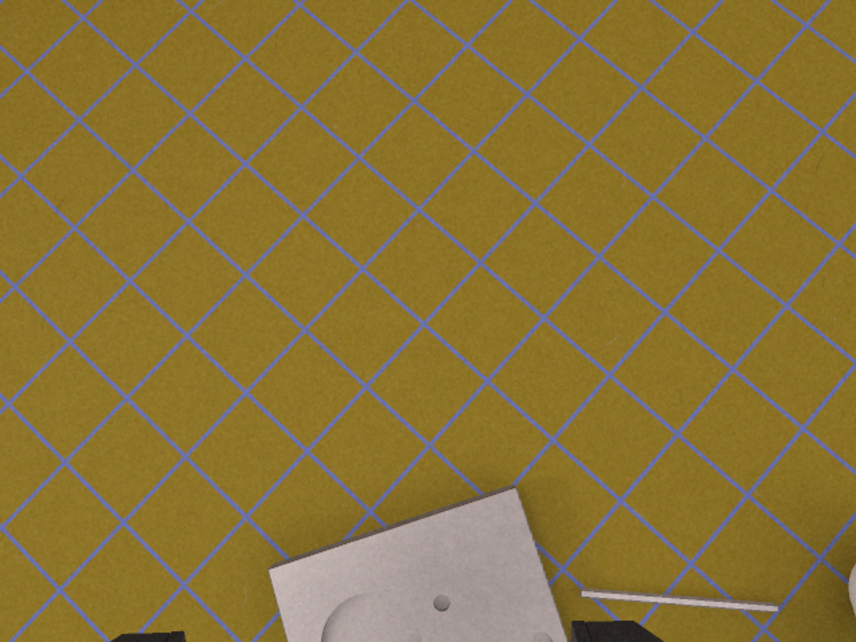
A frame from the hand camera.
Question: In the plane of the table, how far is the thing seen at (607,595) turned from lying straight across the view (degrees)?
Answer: 4

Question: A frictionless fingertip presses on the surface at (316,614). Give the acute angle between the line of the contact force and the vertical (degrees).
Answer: 0

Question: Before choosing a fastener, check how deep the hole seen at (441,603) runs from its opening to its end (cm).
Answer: 0.3

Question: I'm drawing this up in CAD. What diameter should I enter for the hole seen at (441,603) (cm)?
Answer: 0.6

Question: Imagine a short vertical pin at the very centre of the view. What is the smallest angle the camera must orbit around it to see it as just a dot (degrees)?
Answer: 9

